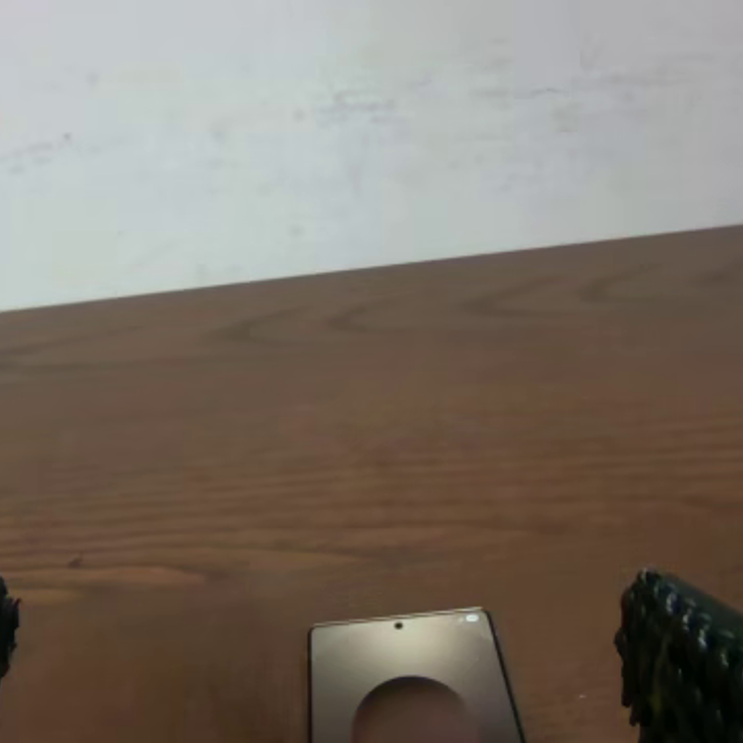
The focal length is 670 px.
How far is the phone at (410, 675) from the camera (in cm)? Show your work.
Actual size ~ 7.4 cm
Edge pixels: (310, 675), (506, 675)
Size in the image = 506 - 310 = 196 px
Distance = focal length * actual size / size in the image = 670 * 7.4 / 196 = 25.3 cm
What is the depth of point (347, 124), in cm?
53.7
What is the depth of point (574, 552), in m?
0.308
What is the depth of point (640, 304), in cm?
50.2
